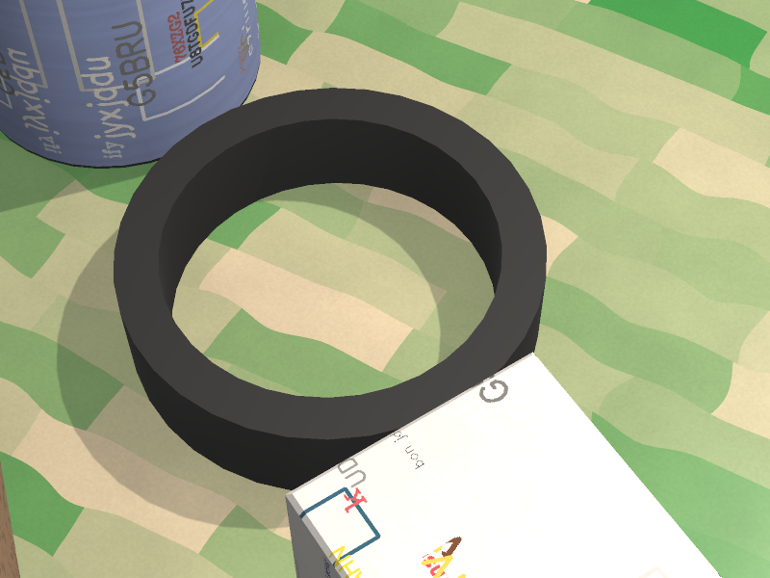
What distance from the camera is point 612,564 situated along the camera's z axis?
0.21 meters

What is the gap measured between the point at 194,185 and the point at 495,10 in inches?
4.28

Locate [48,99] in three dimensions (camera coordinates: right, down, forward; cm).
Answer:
(-7.9, -4.4, 34.9)

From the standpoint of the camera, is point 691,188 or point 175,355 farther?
point 691,188

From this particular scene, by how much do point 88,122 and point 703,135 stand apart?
0.15m

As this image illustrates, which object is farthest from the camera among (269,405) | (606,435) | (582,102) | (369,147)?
(582,102)

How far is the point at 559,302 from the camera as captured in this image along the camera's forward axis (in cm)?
34.9

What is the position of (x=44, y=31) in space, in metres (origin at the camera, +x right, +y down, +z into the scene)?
(-0.075, -0.057, 0.330)

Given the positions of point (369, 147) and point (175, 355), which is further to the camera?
point (369, 147)

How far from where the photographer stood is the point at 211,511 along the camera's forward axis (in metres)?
0.32

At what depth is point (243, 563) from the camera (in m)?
0.31

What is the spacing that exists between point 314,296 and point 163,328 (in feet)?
0.15

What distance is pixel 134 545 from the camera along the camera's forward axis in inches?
12.41

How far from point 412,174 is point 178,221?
0.191ft

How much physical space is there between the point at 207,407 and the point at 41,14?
95 mm

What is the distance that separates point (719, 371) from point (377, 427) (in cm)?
8.6

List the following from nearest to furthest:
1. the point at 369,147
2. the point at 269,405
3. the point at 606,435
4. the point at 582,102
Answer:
the point at 269,405, the point at 606,435, the point at 369,147, the point at 582,102

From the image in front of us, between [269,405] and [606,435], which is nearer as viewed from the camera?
[269,405]

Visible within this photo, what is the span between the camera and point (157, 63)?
0.34m

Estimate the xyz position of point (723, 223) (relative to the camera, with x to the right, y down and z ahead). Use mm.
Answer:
(82, -16, 362)

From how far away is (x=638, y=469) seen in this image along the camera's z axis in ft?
1.06

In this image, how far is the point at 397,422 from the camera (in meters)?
0.30

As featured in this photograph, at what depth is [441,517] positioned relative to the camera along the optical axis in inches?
8.30
